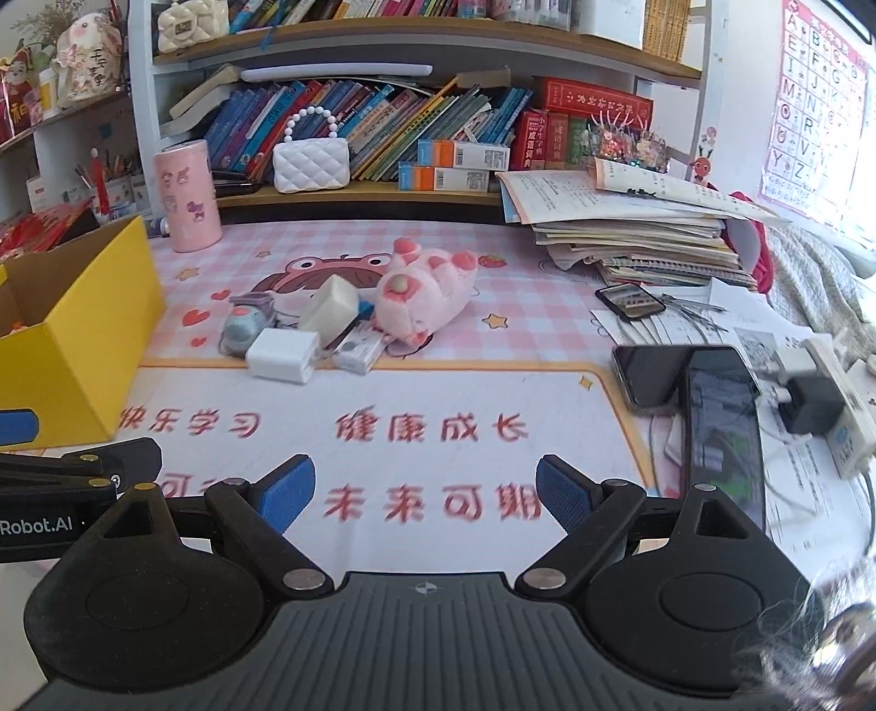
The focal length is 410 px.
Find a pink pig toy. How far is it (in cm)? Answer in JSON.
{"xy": [424, 287], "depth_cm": 33.0}
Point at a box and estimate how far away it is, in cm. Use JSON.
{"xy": [442, 154], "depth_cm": 58.1}
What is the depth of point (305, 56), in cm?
54.2
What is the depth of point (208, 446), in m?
0.27
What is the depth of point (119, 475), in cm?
11.2
